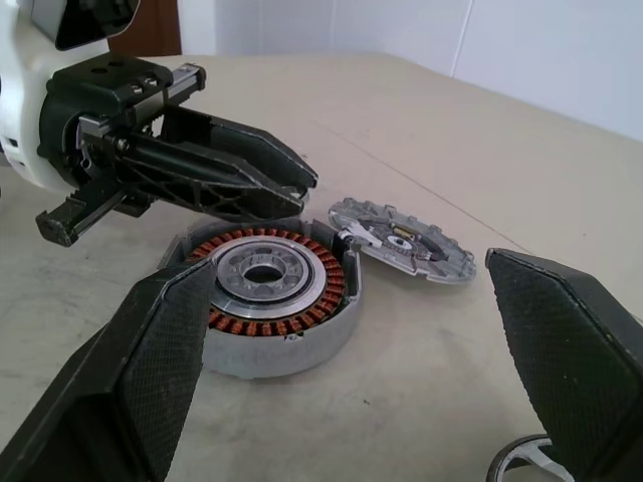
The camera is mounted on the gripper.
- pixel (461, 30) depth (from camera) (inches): 26.9
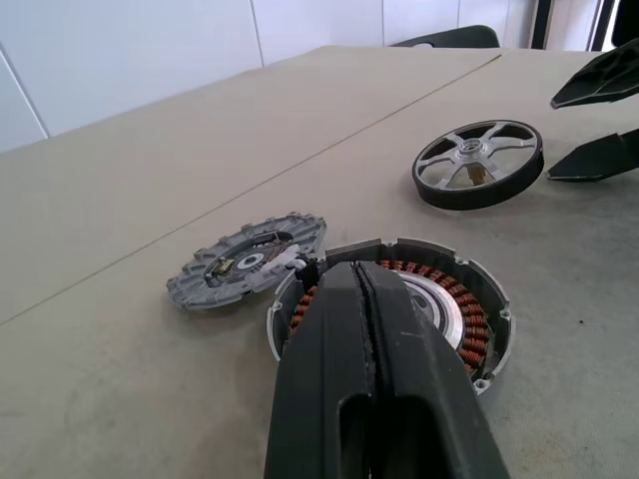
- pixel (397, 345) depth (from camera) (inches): 2.4
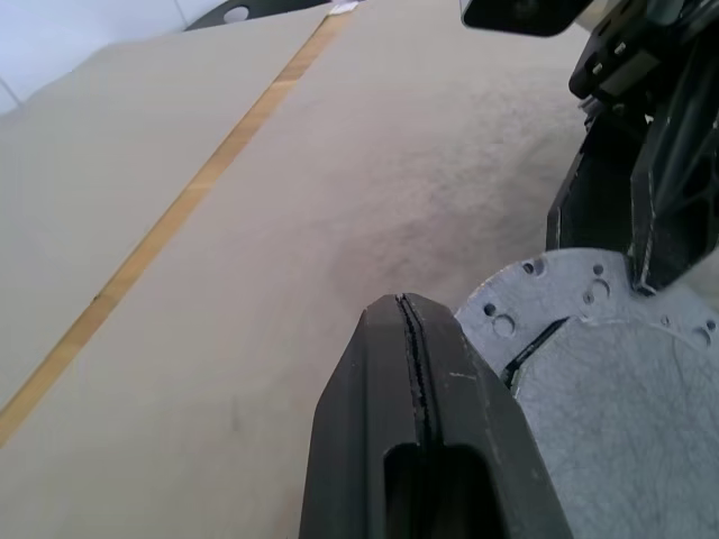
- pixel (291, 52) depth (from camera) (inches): 16.0
